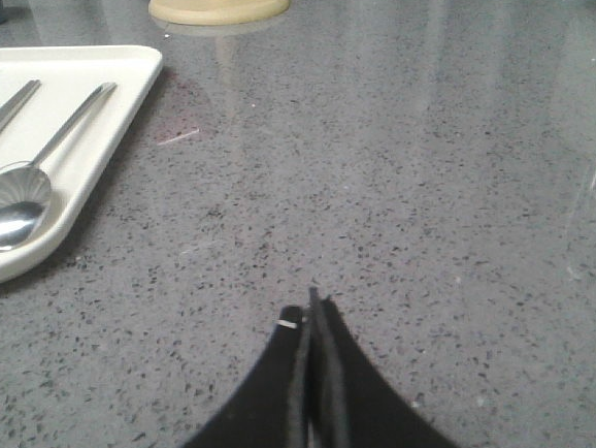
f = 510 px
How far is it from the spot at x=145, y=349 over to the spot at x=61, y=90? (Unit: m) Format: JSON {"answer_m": 0.257}
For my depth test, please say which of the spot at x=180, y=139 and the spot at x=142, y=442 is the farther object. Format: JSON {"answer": "spot at x=180, y=139"}
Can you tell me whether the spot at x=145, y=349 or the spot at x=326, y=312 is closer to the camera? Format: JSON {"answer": "spot at x=326, y=312"}
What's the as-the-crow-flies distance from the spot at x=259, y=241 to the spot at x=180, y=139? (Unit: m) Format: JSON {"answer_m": 0.110}
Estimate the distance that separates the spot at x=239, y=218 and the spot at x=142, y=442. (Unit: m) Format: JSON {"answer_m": 0.108}
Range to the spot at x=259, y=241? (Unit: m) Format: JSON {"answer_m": 0.222}
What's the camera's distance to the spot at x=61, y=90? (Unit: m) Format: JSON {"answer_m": 0.361}
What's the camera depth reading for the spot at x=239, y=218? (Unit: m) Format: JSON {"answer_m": 0.235}
